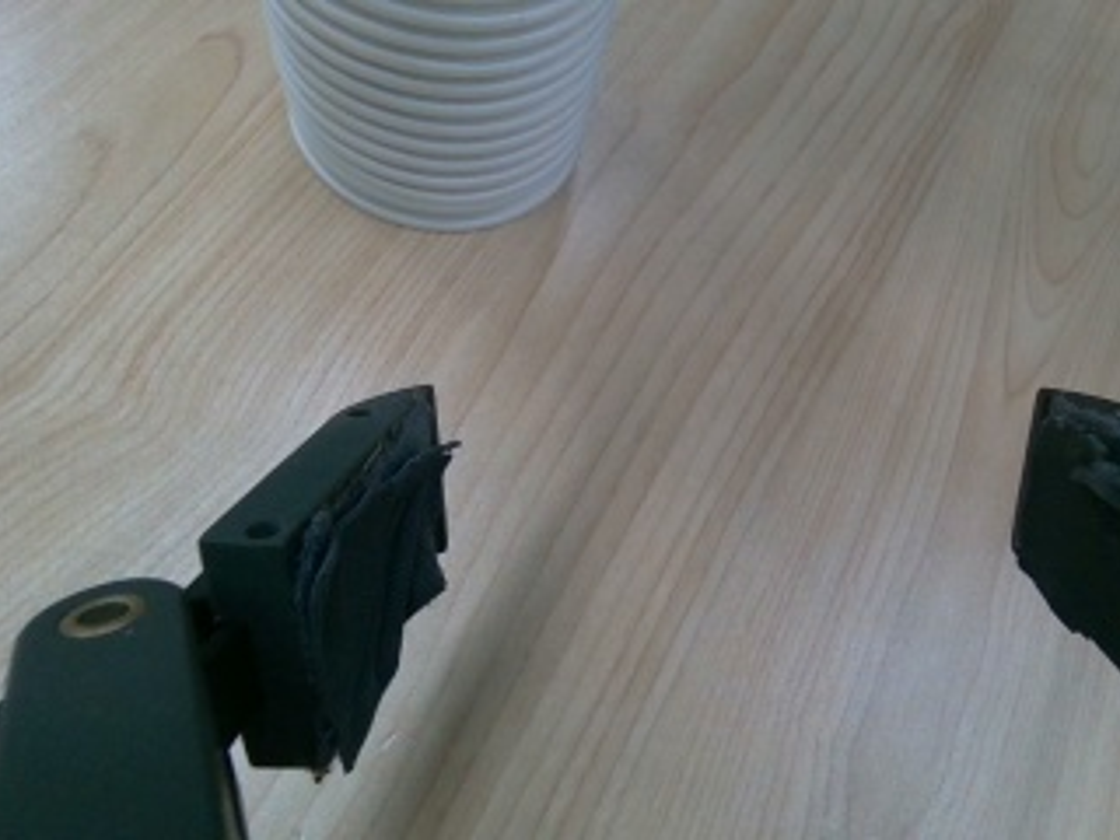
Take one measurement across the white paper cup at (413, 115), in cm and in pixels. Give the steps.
Physical size: about 6.7 cm
Opposite edges: (288, 115), (586, 115)
Apparent size = 586 - 288 = 298 px
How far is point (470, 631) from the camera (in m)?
0.151
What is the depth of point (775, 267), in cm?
20.4
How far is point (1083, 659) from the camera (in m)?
0.182
